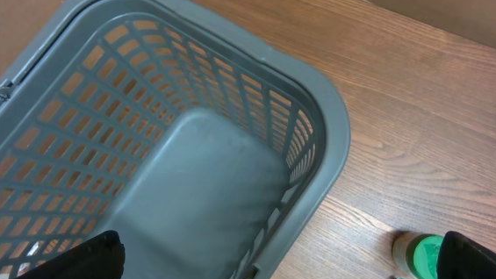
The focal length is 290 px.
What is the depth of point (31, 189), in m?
0.333
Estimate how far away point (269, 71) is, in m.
0.248
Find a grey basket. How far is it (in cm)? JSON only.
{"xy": [167, 130], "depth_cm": 50.3}
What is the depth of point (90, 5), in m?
0.272
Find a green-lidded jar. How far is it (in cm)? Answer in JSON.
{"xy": [417, 246], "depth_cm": 37.8}
